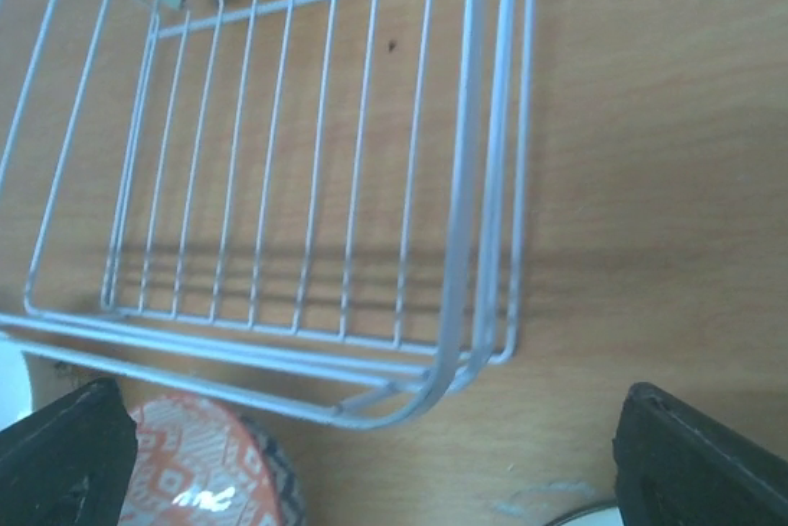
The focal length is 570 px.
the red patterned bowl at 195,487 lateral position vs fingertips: 8 cm left
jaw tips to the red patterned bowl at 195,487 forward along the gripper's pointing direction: 9 cm
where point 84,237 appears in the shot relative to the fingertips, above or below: above
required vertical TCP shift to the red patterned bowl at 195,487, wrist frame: 14 cm down
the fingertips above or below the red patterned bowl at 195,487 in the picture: above
